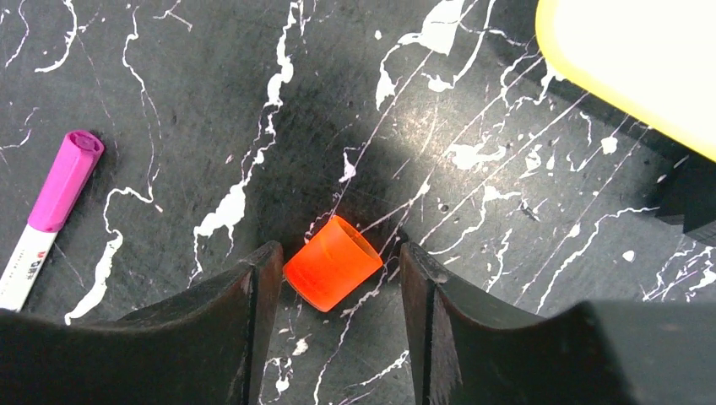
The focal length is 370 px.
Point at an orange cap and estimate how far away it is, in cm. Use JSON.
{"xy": [336, 261], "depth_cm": 13.4}
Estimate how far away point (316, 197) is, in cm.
14.7
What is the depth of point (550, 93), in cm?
13.7
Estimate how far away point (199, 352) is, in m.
0.072
